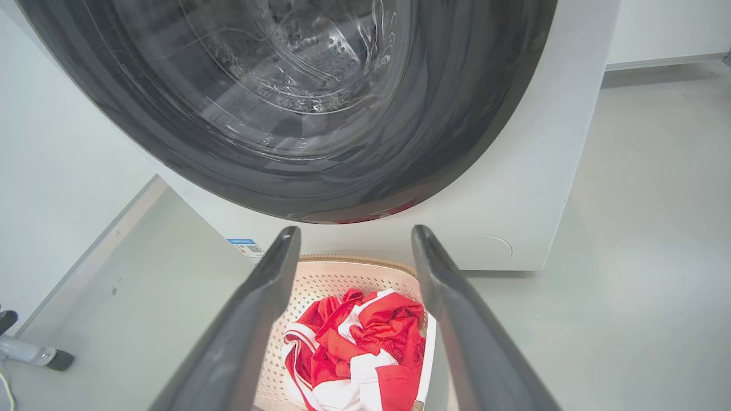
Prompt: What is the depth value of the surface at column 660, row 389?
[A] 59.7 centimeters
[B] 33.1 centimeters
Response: B

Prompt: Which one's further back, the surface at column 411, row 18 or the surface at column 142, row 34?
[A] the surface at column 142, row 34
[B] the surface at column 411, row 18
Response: A

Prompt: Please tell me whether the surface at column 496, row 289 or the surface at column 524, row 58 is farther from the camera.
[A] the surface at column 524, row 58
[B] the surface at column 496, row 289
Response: B

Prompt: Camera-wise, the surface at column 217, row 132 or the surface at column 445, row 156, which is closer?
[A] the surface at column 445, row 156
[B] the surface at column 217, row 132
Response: A

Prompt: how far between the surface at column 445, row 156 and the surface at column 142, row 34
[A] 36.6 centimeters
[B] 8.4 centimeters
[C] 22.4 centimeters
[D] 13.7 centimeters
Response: A

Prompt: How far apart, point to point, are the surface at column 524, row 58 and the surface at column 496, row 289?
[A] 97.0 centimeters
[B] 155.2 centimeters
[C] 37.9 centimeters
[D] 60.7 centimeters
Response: C

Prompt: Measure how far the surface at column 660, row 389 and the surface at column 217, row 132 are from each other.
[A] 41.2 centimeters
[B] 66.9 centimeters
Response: B

